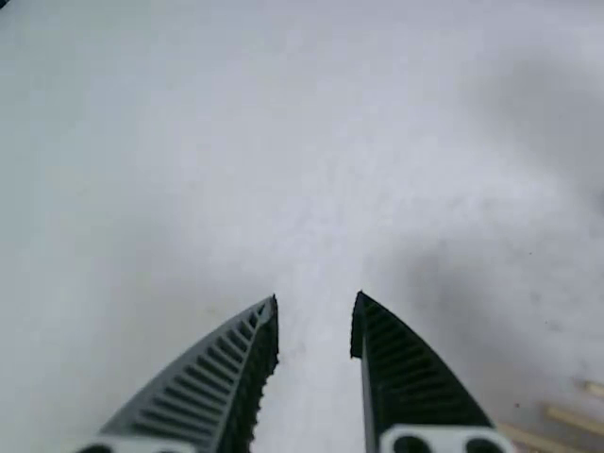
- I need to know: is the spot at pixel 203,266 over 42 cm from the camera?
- No.
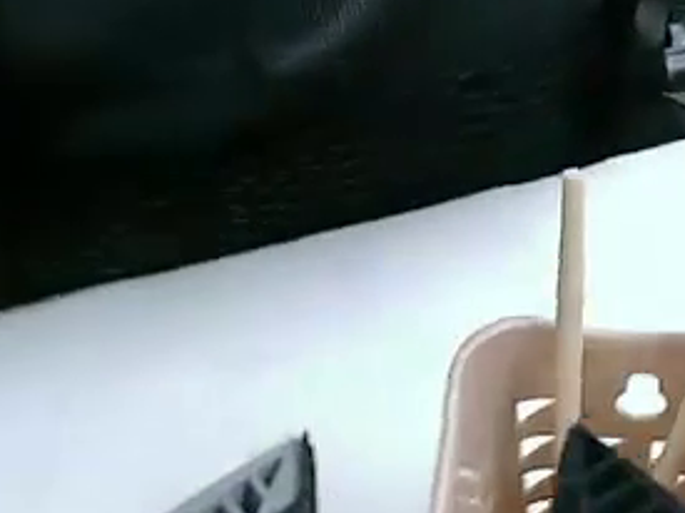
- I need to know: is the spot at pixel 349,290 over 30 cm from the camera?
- Yes.
